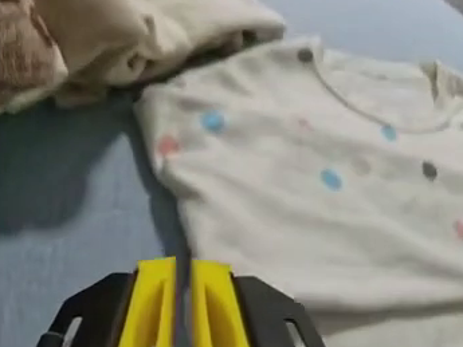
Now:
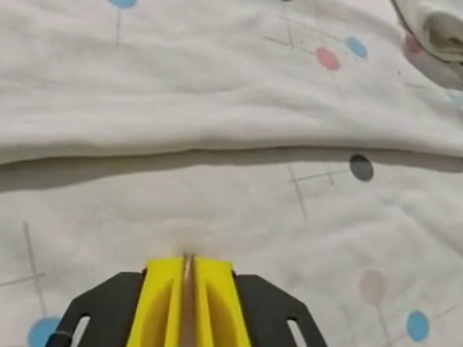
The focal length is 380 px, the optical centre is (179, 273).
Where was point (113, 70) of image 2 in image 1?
[334, 247]
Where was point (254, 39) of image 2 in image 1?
[415, 218]
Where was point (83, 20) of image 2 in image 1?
[311, 202]
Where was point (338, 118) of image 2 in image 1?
out of view
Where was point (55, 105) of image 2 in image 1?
[305, 275]
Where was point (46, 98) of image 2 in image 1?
[299, 269]
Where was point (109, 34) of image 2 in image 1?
[328, 215]
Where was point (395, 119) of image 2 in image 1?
out of view
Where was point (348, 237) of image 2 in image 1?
out of view
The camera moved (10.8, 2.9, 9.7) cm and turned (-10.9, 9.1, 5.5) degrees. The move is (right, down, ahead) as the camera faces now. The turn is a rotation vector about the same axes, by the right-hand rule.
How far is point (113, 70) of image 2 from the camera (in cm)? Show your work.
Match in image 1: (334, 247)
Lens distortion: too large to triangulate
Estimated depth ≈ 19.2 cm
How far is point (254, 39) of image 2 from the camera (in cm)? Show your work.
Match in image 1: (415, 218)
Lens distortion: too large to triangulate
Estimated depth ≈ 22.5 cm
